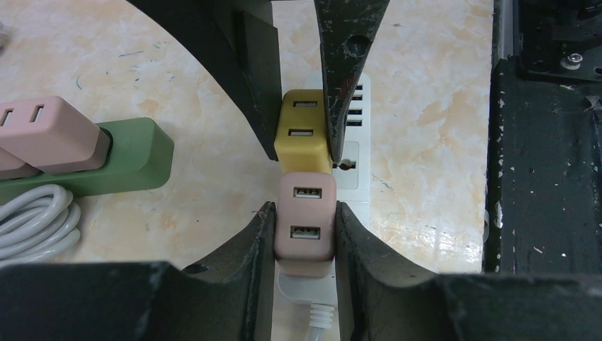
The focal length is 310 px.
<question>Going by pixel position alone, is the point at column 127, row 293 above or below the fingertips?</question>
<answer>below</answer>
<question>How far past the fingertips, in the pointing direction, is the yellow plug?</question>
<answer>2.2 centimeters</answer>
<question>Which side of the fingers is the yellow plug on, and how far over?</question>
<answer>left: 0.3 centimeters</answer>
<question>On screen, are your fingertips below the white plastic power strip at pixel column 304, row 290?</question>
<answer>no</answer>
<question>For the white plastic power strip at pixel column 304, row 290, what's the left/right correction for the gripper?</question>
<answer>left: 0.1 centimeters</answer>
